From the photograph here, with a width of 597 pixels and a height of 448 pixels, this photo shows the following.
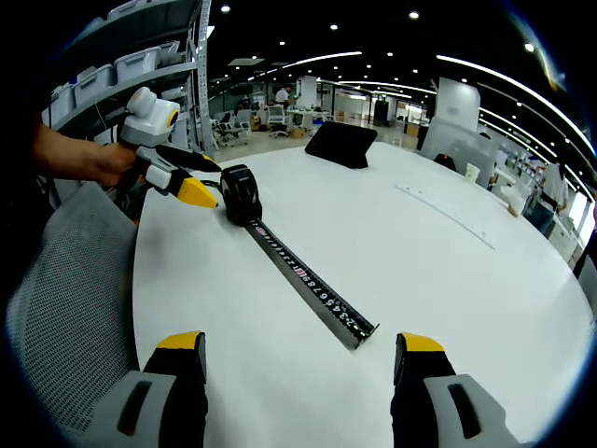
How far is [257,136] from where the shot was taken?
3812 mm

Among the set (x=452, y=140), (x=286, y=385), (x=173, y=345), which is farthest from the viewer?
(x=452, y=140)

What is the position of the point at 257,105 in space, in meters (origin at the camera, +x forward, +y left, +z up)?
(4.107, 1.095, 3.325)

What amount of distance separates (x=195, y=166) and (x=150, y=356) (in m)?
0.284

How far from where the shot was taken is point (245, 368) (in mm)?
142

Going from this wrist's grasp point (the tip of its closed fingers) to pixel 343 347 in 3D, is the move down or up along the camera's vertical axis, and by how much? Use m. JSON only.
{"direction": "down", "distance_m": 0.041}

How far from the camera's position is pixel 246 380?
0.436 feet

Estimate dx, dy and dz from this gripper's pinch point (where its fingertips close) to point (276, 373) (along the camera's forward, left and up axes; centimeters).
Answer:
(1.5, 2.5, -5.6)

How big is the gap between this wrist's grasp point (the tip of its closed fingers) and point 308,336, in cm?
5.6

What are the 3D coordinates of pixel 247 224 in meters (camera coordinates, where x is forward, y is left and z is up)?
(0.298, 0.083, 0.020)

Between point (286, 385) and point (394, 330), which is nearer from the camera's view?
point (286, 385)

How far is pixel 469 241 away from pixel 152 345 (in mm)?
537

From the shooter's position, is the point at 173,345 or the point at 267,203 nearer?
the point at 173,345

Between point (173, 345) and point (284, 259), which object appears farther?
point (284, 259)

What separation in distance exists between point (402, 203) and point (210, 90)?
571.5 cm

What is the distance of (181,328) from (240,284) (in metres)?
0.086

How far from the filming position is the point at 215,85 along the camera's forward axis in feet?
12.177

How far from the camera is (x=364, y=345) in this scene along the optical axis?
16.3 centimetres

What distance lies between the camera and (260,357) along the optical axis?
6.00 inches

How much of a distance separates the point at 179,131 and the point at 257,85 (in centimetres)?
486.6

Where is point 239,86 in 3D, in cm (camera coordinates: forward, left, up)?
(396.2, 166.2, 405.5)

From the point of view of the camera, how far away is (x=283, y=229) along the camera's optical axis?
300mm

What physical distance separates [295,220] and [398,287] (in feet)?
0.613

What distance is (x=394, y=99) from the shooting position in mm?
4013

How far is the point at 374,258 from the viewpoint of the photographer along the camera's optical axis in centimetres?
25.7

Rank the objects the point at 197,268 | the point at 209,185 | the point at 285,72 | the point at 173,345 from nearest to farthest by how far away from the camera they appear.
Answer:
the point at 173,345
the point at 197,268
the point at 209,185
the point at 285,72

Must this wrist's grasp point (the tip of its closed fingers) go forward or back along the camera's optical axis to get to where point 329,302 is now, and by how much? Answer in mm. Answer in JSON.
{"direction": "forward", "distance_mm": 63}
